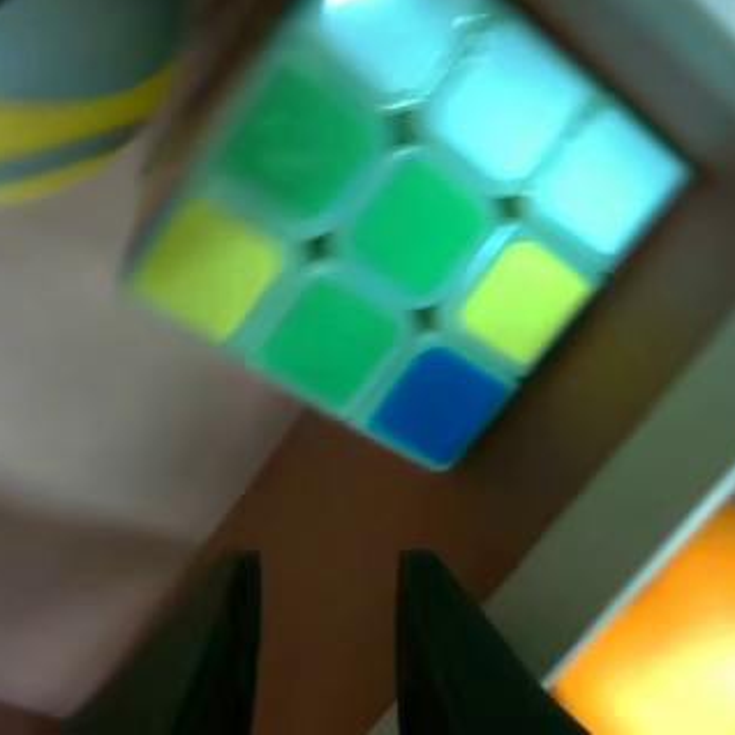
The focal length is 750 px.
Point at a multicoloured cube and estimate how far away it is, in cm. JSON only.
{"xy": [428, 188], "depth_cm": 9.4}
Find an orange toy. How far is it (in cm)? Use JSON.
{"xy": [722, 657], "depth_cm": 14.6}
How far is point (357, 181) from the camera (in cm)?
9.2
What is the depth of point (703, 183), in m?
0.097
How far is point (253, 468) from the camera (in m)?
0.172
